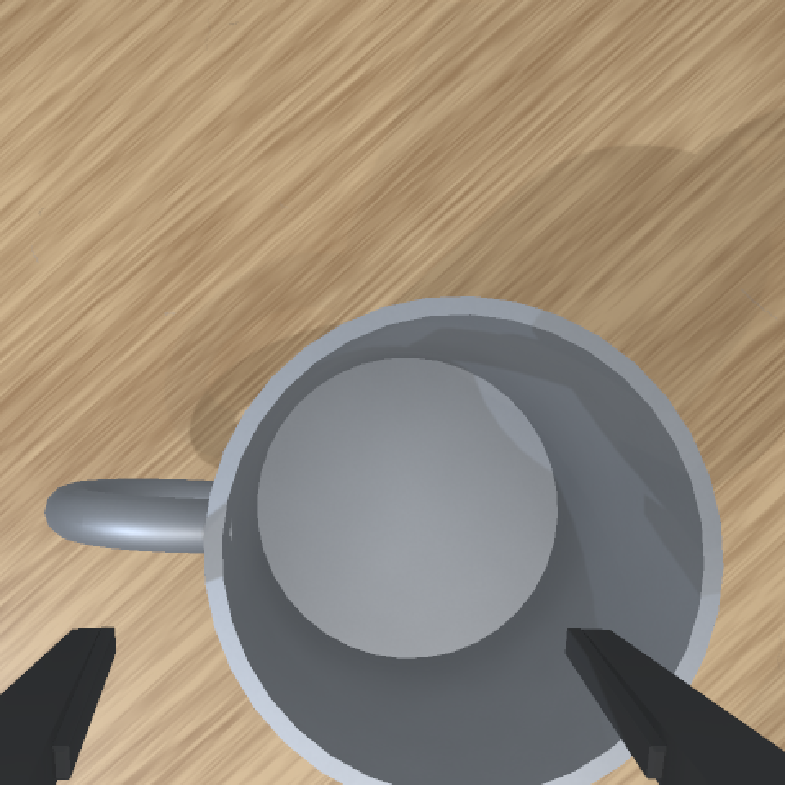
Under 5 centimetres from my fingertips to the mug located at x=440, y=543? Nope.
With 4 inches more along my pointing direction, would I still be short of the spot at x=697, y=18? Yep.
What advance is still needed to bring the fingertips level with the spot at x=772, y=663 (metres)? The spot at x=772, y=663: 0.078 metres.
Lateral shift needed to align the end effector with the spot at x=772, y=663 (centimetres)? Looks like 11.6 centimetres right.
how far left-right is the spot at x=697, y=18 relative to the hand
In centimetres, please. Roughly 10.2 centimetres right for the spot at x=697, y=18.
